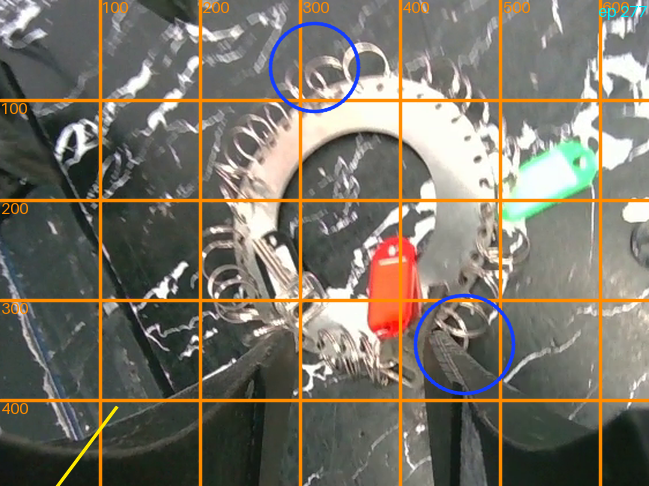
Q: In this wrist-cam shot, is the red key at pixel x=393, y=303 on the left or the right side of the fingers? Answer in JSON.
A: {"answer": "right"}
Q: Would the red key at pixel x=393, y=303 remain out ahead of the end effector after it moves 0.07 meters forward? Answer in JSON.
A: {"answer": false}
